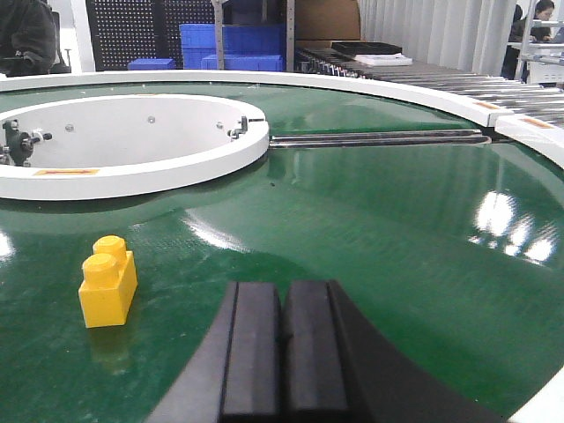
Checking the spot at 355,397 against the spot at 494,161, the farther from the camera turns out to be the spot at 494,161.
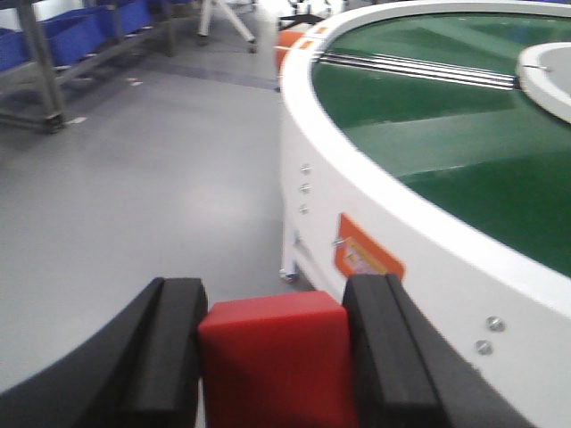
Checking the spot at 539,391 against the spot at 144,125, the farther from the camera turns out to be the spot at 144,125.
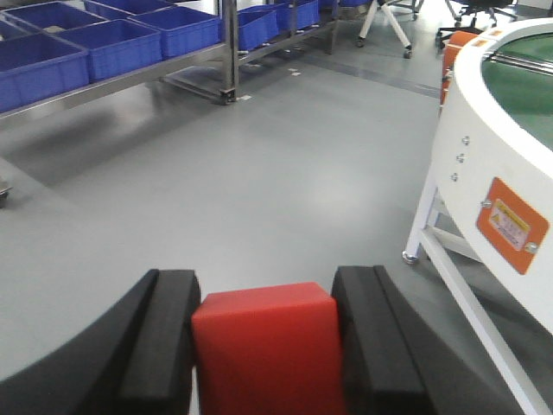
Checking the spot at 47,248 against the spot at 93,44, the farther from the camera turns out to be the spot at 93,44.
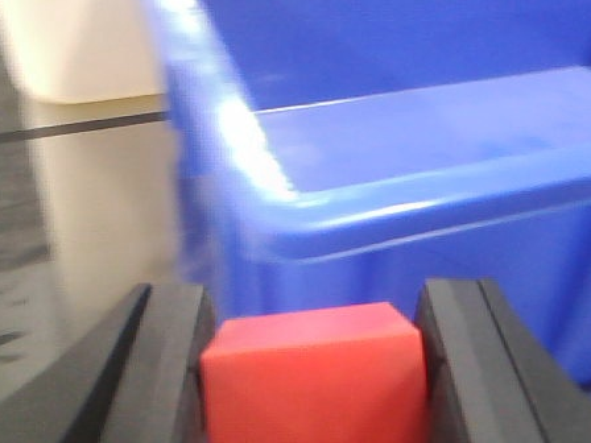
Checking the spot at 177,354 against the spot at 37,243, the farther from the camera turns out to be the spot at 37,243.
